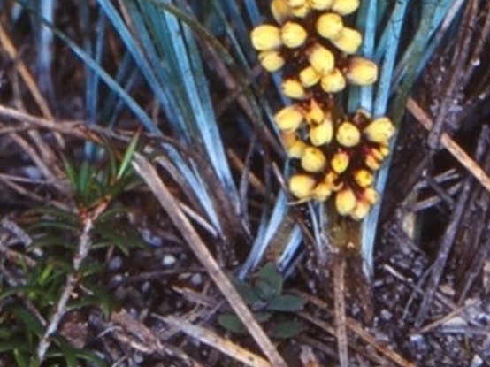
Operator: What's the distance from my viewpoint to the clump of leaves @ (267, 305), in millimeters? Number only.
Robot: 455
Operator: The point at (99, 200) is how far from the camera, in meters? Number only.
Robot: 0.452
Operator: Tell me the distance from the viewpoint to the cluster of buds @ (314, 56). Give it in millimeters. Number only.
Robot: 418
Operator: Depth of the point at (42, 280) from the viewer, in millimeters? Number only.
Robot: 450
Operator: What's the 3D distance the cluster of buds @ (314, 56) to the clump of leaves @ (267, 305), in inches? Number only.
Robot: 2.6
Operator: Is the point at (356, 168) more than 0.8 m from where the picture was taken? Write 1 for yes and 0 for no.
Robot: 0
